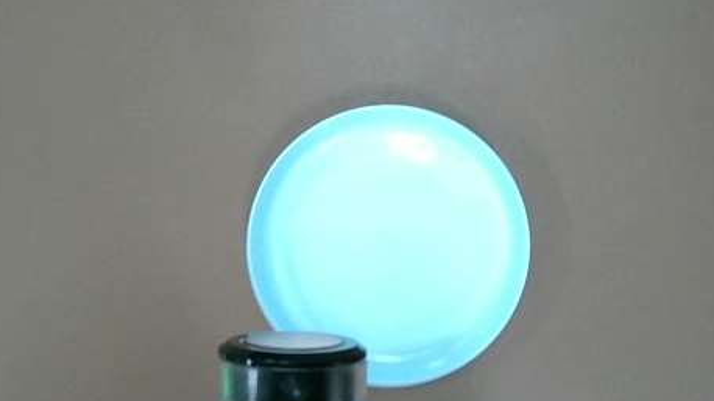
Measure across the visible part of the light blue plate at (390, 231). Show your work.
Physical size ~ 18.5 cm
Opposite edges: (270, 170), (513, 311)
Apparent size = sqrt((513 - 270)**2 + (311 - 170)**2) = 281 px
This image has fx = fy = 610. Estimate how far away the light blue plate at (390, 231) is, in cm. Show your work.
Depth = focal length * physical size / apparent size = 610 * 18.5 / 281 = 40.2 cm
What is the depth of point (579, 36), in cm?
39.0
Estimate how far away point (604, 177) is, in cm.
39.8
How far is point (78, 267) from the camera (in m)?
0.439
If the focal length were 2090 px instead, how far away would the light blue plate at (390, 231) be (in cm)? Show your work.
Depth = focal length * physical size / apparent size = 2090 * 18.5 / 281 = 137.6 cm
